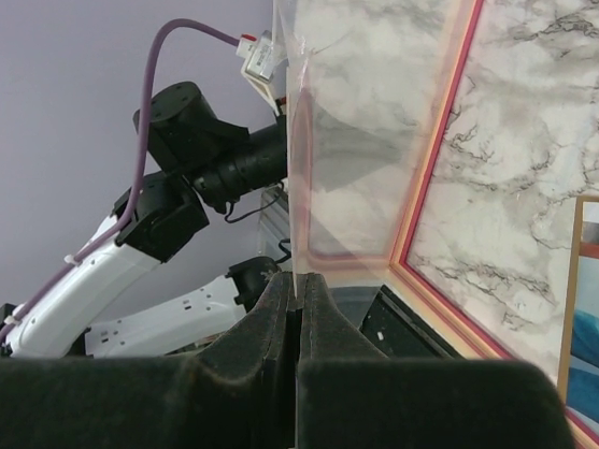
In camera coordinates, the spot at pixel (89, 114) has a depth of 26.3 inches.
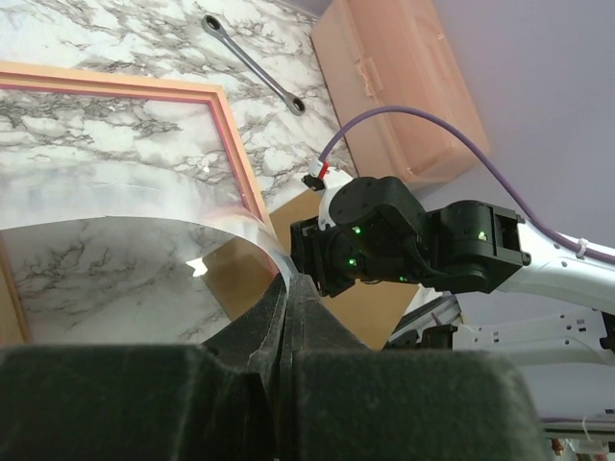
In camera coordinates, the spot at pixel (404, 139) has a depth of 27.5 inches.
